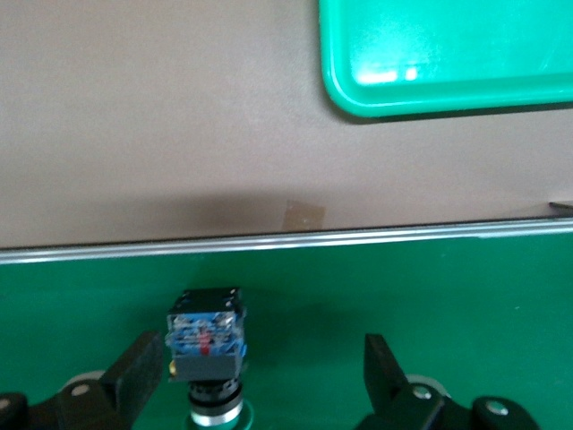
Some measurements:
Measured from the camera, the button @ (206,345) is 17 cm away.
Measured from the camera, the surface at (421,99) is 22 cm away.
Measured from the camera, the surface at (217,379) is 17 cm away.
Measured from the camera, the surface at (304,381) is 21 cm away.
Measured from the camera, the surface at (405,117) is 25 cm away.
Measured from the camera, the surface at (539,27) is 24 cm away.
